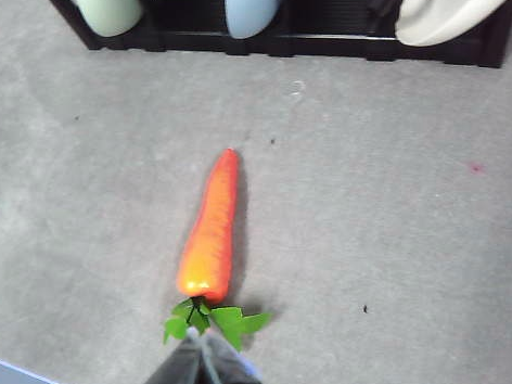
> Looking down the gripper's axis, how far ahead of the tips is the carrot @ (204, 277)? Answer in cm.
22.5
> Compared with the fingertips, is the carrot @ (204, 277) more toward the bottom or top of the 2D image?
top
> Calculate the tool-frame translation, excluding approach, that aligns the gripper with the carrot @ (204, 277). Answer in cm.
0.3 to the right and 8.1 down
